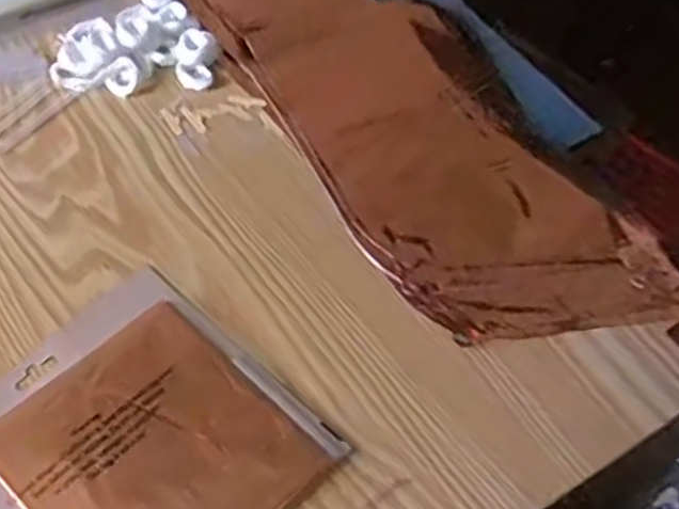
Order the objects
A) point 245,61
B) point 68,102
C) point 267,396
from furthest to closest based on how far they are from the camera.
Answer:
point 245,61 > point 68,102 > point 267,396

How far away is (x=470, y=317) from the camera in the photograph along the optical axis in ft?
1.653

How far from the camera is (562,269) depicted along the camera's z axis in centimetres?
54.4

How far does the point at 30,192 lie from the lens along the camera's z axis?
1.563ft

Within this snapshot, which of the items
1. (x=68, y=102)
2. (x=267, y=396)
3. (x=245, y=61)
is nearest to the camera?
(x=267, y=396)

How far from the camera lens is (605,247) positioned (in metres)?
0.564

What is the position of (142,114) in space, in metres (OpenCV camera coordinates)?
(-0.143, -0.101, 0.543)

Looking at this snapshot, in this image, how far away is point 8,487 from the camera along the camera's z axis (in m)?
0.362

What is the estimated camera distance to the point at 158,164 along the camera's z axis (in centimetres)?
51.9

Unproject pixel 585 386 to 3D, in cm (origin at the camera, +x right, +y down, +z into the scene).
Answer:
(14.2, 8.2, 50.0)

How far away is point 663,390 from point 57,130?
16.68 inches

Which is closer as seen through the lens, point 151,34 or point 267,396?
point 267,396

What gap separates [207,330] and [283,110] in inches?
7.79

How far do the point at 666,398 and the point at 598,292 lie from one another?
7.6 centimetres

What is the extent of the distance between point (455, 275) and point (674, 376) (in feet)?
0.471

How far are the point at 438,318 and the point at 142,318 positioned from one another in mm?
183

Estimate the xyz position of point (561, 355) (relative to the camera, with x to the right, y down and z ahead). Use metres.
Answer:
(0.131, 0.064, 0.508)

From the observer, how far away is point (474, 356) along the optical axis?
1.605 ft

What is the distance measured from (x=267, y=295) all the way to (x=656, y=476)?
275 millimetres

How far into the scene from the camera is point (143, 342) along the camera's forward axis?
428 mm

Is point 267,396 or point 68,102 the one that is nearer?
point 267,396

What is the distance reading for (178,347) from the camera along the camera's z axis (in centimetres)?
43.3
